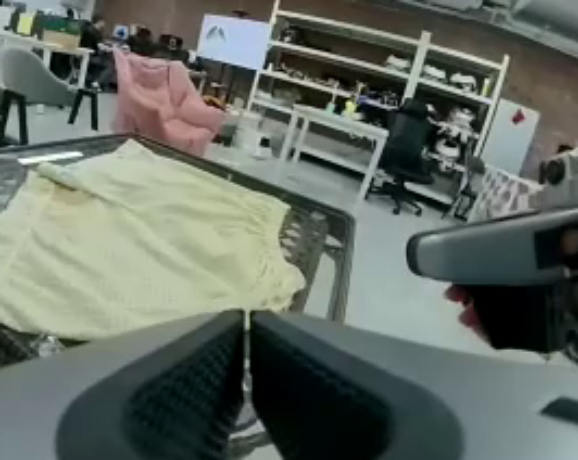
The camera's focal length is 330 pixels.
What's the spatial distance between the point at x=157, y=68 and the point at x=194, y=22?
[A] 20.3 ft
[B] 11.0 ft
B
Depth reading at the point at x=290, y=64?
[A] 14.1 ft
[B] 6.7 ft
A
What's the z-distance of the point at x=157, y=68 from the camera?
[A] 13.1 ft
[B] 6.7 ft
B
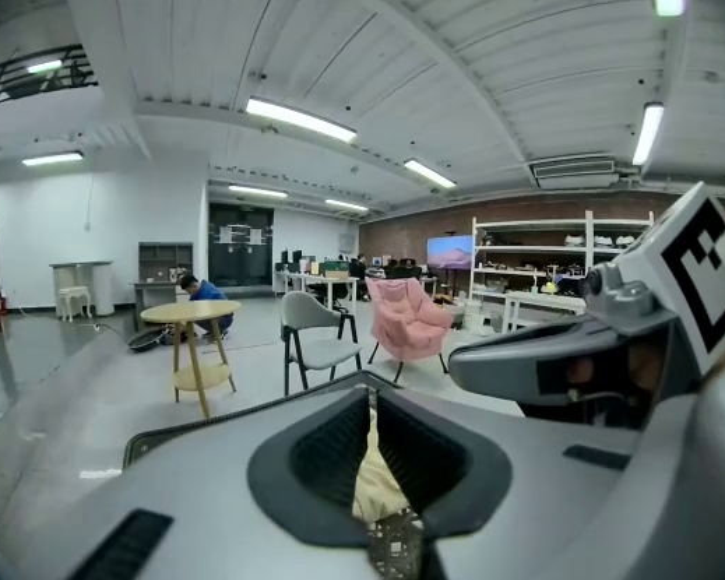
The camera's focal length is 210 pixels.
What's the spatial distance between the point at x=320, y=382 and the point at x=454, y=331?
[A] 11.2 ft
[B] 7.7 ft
B
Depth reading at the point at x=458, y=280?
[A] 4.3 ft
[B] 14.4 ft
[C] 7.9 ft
B
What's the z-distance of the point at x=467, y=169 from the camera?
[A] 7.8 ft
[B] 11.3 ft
B
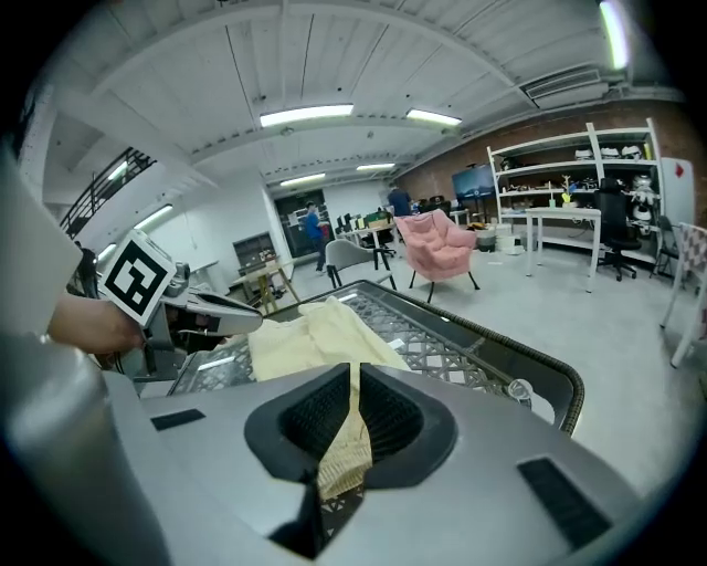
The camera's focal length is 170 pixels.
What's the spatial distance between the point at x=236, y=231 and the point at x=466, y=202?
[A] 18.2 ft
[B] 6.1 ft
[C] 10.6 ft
A
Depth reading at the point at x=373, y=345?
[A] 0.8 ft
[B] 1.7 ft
A
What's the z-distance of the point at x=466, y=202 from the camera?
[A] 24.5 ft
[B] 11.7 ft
B
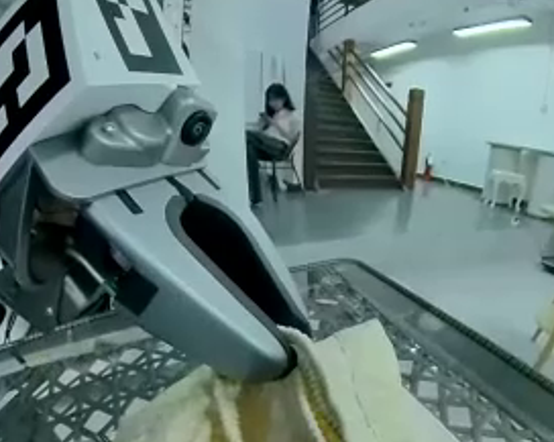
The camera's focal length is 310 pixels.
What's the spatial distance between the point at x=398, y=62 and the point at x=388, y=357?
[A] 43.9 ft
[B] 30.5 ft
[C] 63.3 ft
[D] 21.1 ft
D
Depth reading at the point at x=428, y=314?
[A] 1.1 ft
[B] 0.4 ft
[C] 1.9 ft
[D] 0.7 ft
A
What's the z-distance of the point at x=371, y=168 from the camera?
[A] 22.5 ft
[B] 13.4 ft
B
